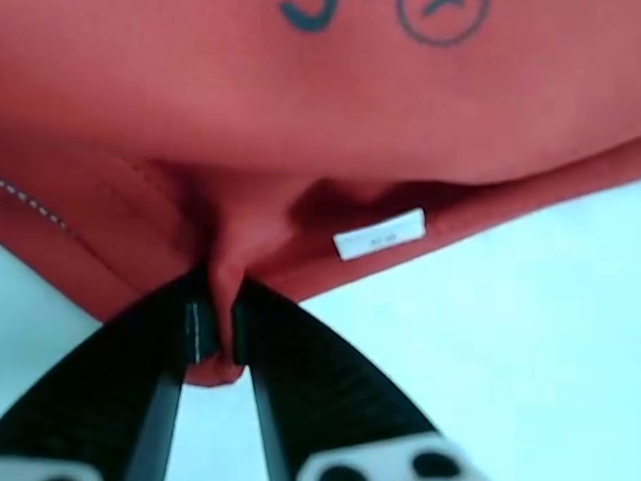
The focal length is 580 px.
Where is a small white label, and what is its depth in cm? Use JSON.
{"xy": [378, 236], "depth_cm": 12.1}
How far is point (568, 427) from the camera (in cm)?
13.4
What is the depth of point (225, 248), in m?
0.120
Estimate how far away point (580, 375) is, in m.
0.131
